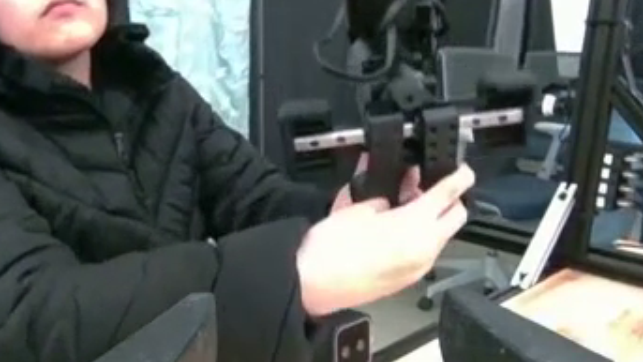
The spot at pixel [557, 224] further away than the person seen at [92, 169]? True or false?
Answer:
true
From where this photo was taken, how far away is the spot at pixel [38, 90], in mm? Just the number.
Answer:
516
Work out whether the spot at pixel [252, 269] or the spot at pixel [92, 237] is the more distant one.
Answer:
spot at pixel [92, 237]
